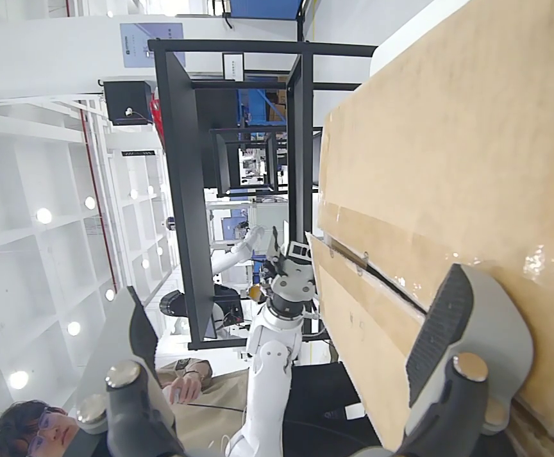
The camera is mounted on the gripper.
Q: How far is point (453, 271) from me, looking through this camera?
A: 9.2 cm.
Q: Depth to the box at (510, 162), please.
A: 8.4 cm.
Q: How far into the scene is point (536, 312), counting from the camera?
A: 7.3 cm.
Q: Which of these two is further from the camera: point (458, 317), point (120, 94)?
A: Point (120, 94).
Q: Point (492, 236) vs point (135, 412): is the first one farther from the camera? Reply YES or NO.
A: YES.
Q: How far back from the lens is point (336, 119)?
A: 27.3 cm.
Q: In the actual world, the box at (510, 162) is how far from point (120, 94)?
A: 344.6 cm.
